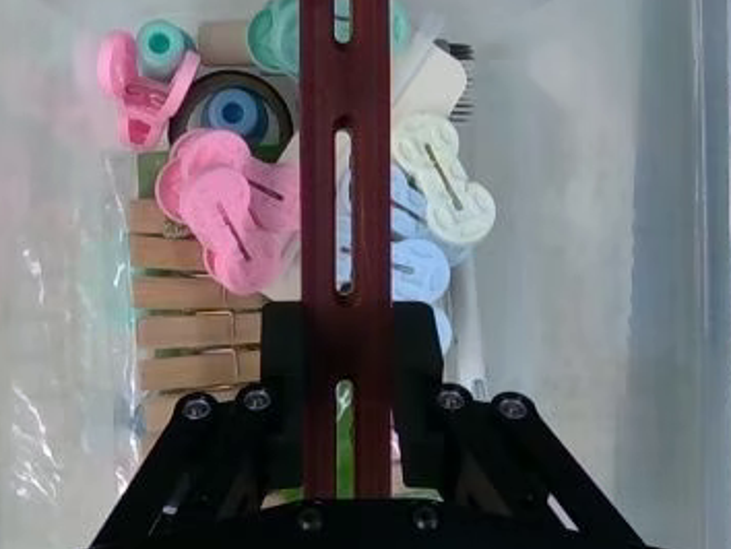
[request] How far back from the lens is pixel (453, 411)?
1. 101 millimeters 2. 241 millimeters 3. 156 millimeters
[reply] 3
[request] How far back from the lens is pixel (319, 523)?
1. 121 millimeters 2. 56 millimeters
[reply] 1
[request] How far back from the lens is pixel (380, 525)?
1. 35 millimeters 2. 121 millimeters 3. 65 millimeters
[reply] 2
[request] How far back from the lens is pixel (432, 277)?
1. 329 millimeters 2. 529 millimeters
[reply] 1
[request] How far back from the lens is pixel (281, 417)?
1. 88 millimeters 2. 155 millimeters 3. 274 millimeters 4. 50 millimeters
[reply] 2
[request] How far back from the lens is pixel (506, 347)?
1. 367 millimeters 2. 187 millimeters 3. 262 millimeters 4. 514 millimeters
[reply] 1
